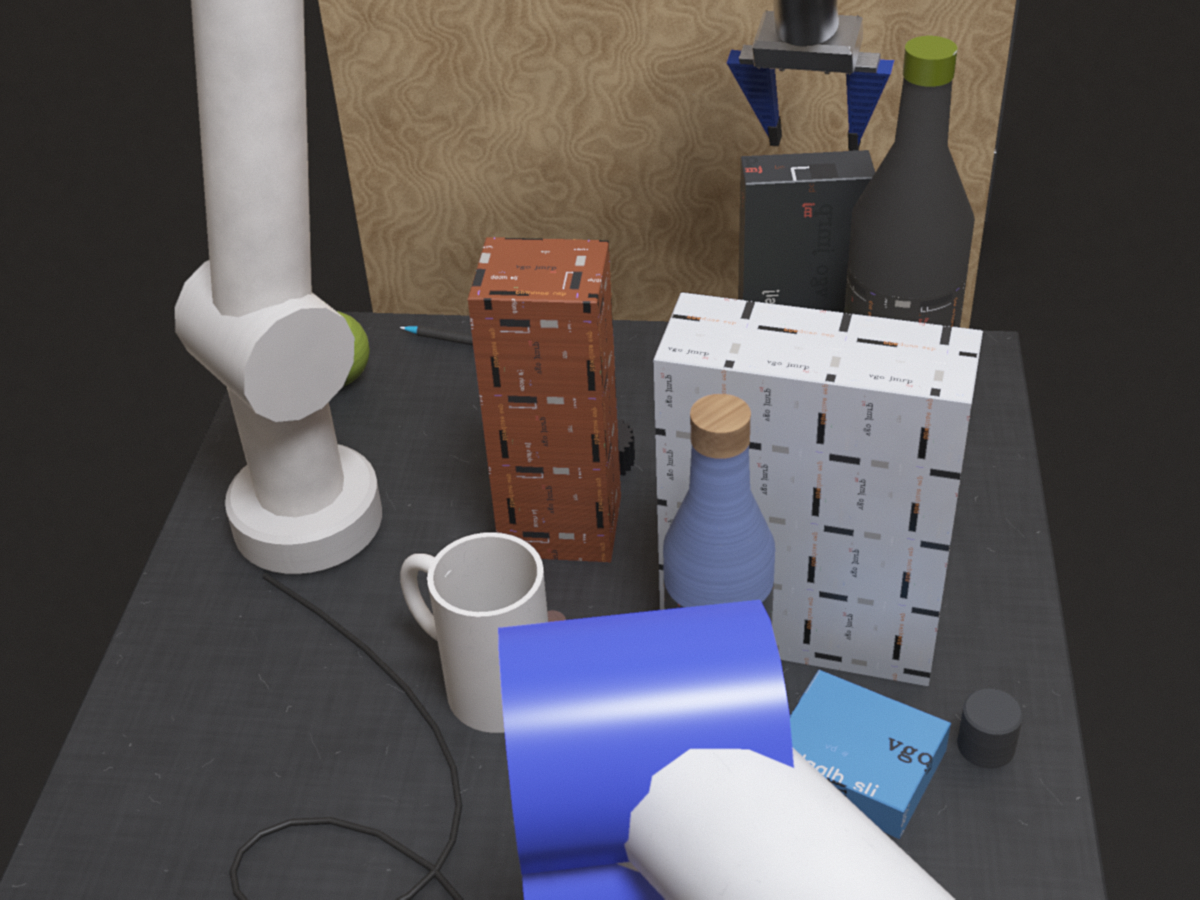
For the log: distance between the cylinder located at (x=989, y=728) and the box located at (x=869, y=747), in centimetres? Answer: 6.7 centimetres
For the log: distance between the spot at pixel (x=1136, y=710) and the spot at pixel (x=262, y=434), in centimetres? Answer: 140.5 centimetres
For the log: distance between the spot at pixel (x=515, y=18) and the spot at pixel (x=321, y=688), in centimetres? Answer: 70.3 centimetres
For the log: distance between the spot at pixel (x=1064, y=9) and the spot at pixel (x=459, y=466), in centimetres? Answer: 283.6 centimetres
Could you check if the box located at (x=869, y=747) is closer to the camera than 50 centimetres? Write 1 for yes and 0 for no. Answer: 0
